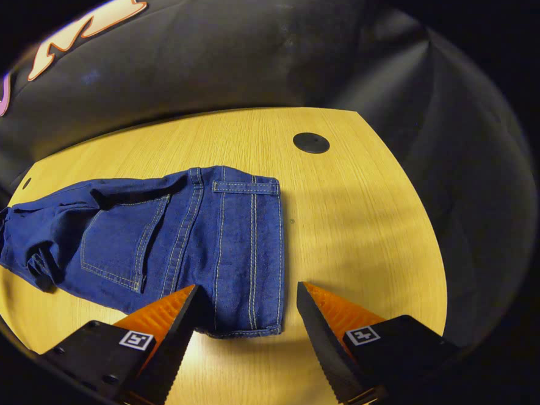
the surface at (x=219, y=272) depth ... 14 cm
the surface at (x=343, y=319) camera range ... 9 cm
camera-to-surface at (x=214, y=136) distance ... 32 cm
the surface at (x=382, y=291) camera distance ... 16 cm
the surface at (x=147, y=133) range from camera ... 34 cm
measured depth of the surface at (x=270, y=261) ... 16 cm
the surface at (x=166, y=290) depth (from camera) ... 13 cm
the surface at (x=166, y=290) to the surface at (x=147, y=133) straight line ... 38 cm
